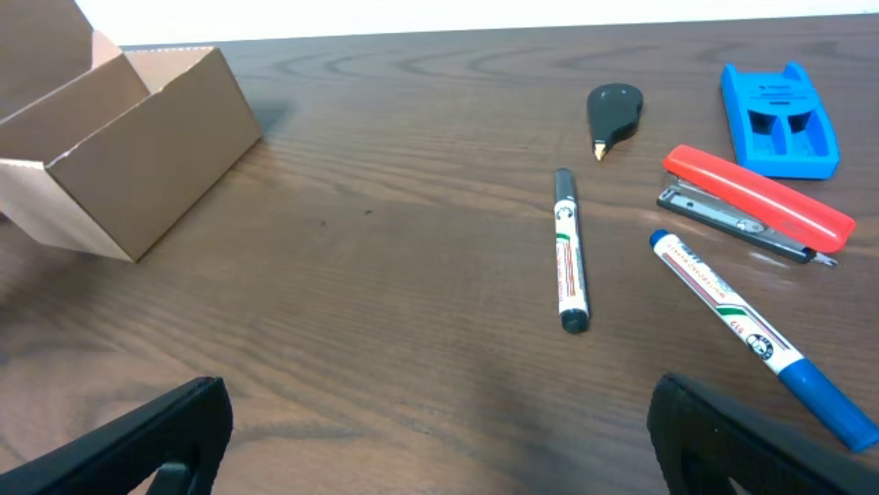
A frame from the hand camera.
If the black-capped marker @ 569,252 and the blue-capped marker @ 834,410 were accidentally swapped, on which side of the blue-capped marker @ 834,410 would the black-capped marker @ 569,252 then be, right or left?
Right

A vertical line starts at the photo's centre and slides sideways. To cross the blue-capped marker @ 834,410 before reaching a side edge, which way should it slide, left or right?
Right

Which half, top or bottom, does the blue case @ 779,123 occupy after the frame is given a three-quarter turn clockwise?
Top

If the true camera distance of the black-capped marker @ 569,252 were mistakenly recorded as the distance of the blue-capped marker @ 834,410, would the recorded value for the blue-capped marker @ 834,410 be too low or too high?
Too high

